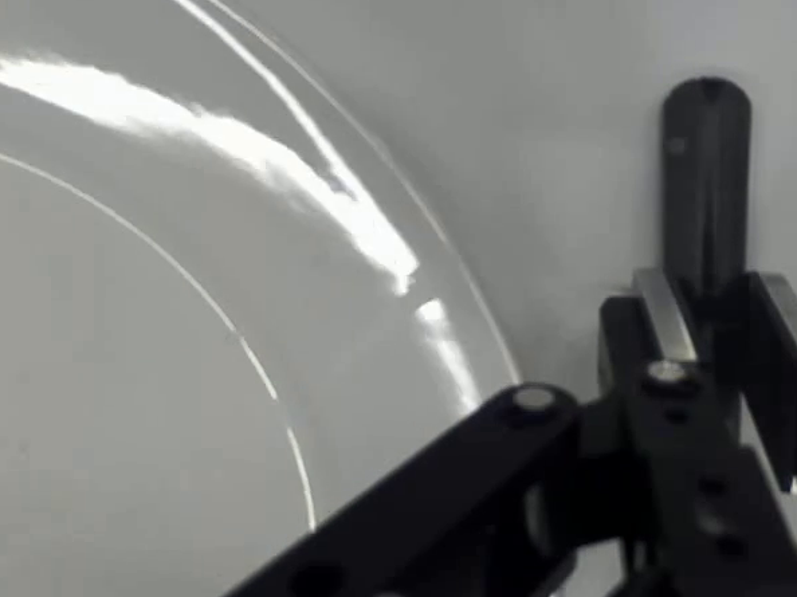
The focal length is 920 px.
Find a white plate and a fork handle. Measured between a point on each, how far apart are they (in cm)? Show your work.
White plate: pixel (22, 384), depth ~ 18.1 cm
Fork handle: pixel (707, 176), depth ~ 16.1 cm
Difference across the image ~ 13.7 cm
Depth difference = 18.1 - 16.1 = 2.0 cm
Total distance = sqrt(difference across the image**2 + depth difference**2) = sqrt(13.7**2 + 2.0**2) = 13.8 cm
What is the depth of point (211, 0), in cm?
16.1
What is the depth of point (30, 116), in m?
0.17
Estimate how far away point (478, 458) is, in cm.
10.9
